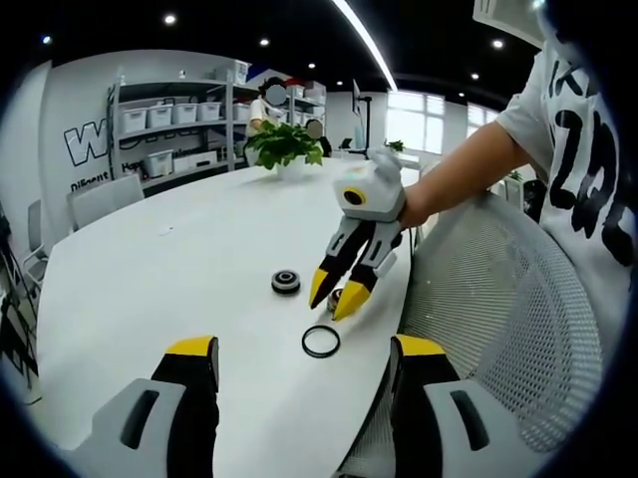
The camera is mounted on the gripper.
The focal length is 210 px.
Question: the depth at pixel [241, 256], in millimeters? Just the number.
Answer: 391

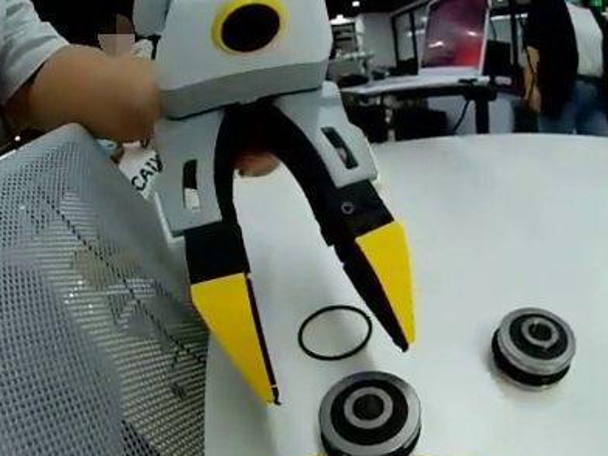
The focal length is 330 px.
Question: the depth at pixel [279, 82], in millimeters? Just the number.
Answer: 143

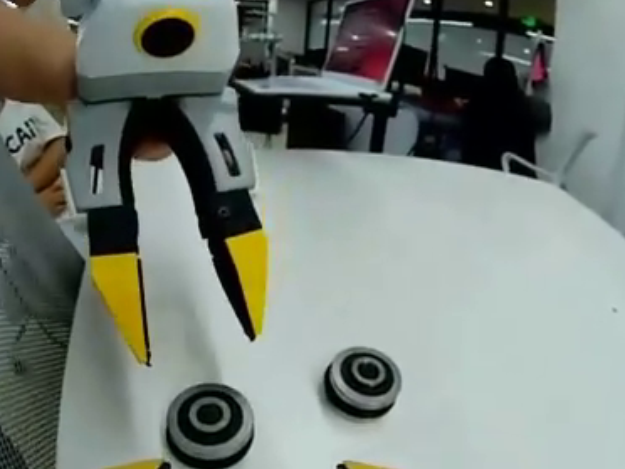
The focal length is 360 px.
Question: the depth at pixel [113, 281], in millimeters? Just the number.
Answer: 127

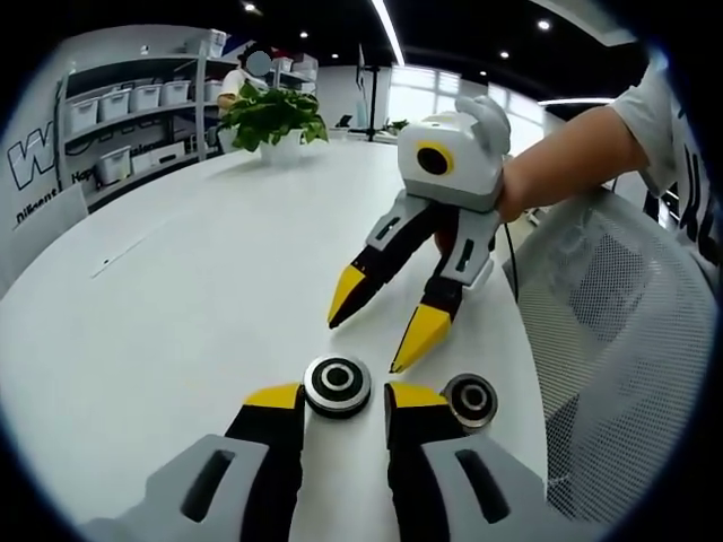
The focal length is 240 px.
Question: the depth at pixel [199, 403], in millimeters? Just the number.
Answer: 123

